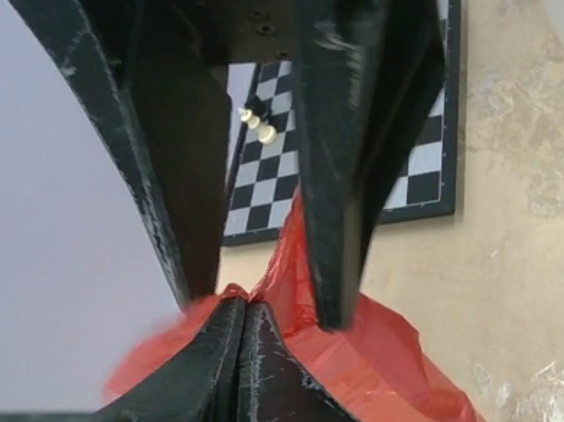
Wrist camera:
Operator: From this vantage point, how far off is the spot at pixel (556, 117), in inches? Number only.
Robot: 21.7
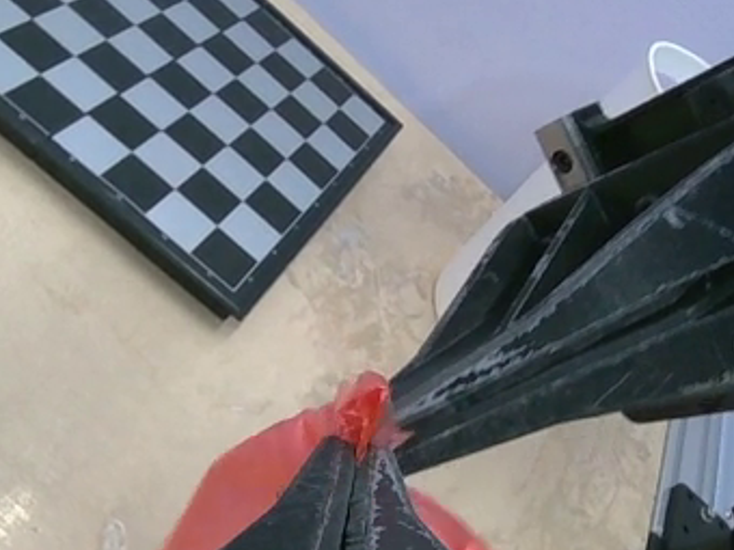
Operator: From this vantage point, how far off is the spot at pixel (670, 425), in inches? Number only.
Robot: 30.8
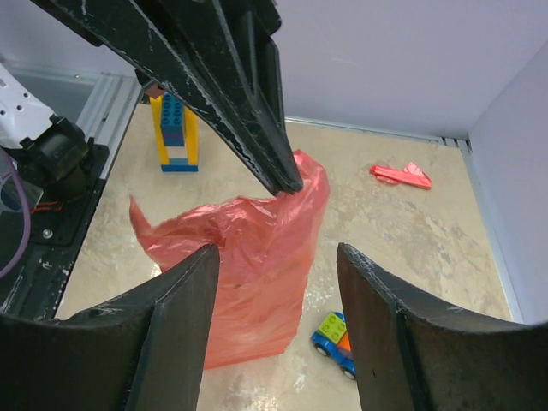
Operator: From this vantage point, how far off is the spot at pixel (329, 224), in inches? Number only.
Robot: 23.6
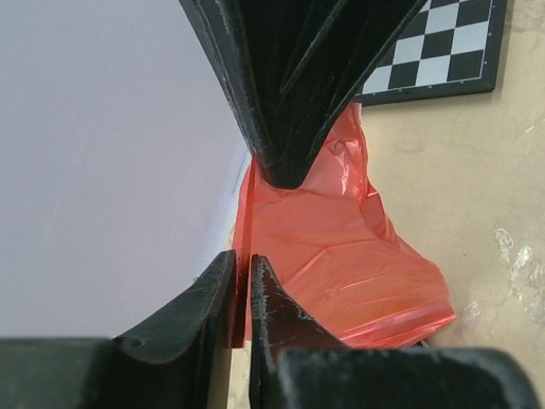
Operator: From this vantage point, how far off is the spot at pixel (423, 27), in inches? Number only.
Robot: 19.8
